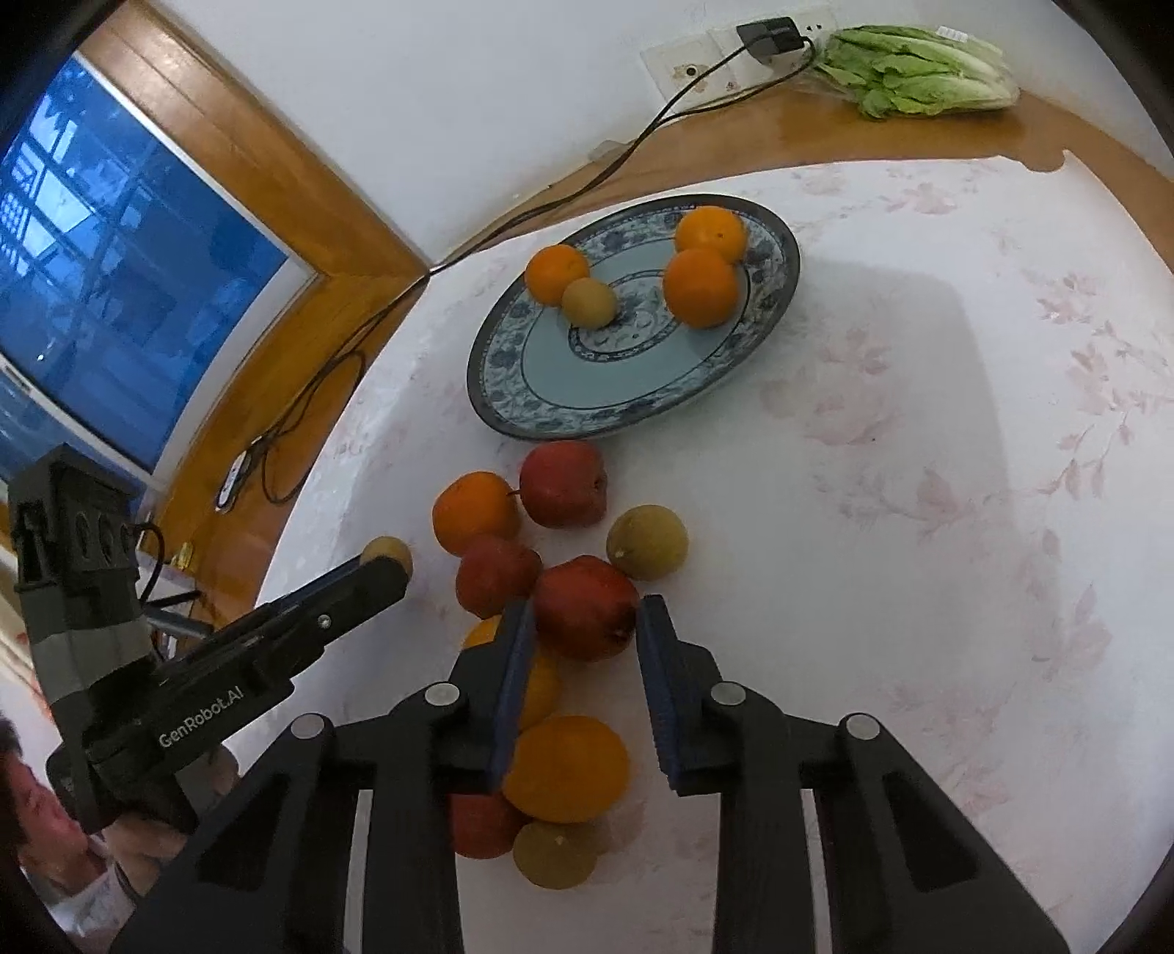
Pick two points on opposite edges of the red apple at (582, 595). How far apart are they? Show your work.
Real span ≈ 3.0 cm
Opposite edges: (569, 560), (605, 657)
Span in pixels = √((605 - 569)² + (657 - 560)²) = 103 px
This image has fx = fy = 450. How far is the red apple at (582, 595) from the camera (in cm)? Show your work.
Depth = focal length × real span / span in pixels = 450 × 3.0 / 103 = 13.1 cm
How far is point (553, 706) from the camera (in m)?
0.124
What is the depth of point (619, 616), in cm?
12.0
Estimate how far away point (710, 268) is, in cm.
16.0
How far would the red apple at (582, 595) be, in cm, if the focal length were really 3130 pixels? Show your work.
Depth = focal length × real span / span in pixels = 3130 × 3.0 / 103 = 91.2 cm
